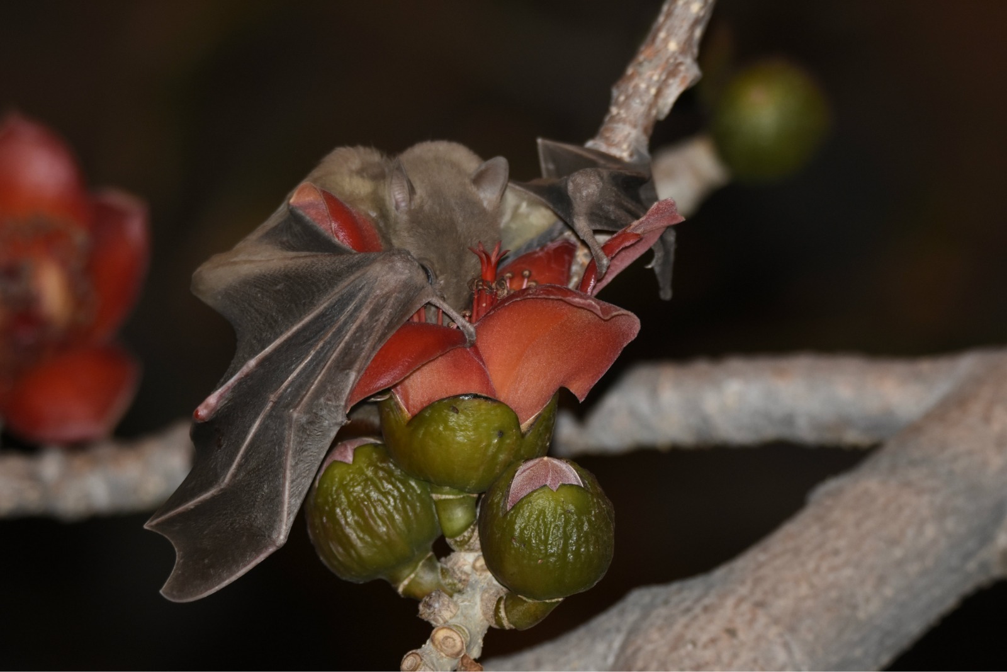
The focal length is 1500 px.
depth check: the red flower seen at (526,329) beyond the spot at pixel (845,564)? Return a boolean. False
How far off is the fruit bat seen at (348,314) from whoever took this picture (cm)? Depth: 31.6 cm.
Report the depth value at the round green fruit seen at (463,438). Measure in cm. Somewhere near 30.0 cm.
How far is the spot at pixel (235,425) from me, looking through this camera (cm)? Close to 32.0 cm.
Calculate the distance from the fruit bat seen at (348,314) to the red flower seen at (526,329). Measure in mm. The distance is about 40 mm.
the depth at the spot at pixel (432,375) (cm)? Close to 30.6 cm.
